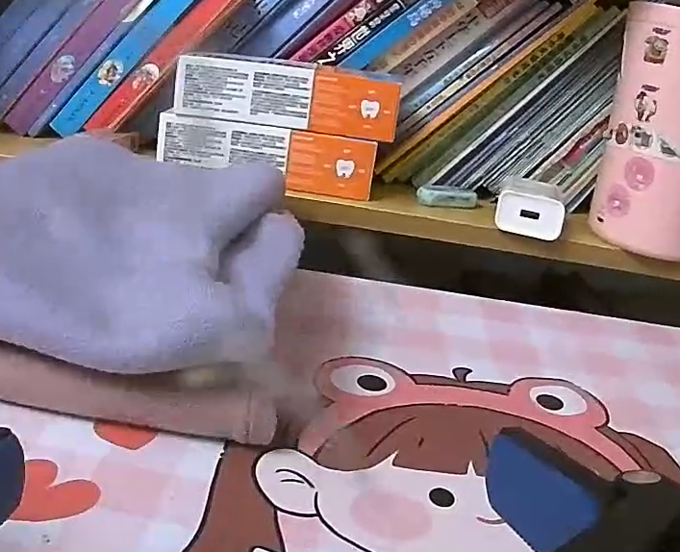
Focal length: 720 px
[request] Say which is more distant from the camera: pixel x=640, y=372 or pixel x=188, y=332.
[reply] Pixel x=640, y=372 is farther.
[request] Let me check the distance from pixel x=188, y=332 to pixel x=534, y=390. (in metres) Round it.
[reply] Estimated: 0.18 m.
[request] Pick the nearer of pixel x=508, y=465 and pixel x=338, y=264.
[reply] Should be pixel x=508, y=465.
